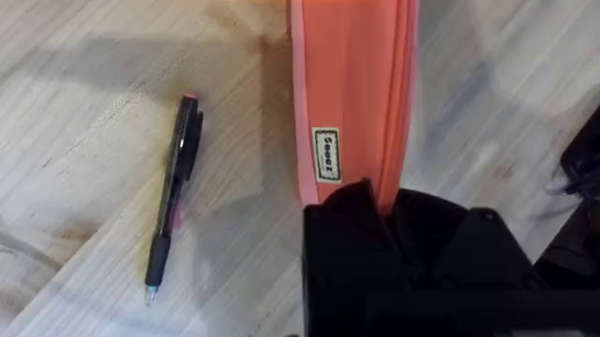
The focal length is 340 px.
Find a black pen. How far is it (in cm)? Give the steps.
Pixel: (173, 200)
Edges: (152, 300), (194, 97)
Size in the image = sqrt((194 - 152)^2 + (300 - 97)^2) = 207 px
Real size: about 14.0 cm
Distance from the camera = focal length * real size / size in the image = 340 * 14.0 / 207 = 23.0 cm
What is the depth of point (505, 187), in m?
0.344
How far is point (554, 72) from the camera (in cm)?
34.7
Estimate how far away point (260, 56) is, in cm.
24.1
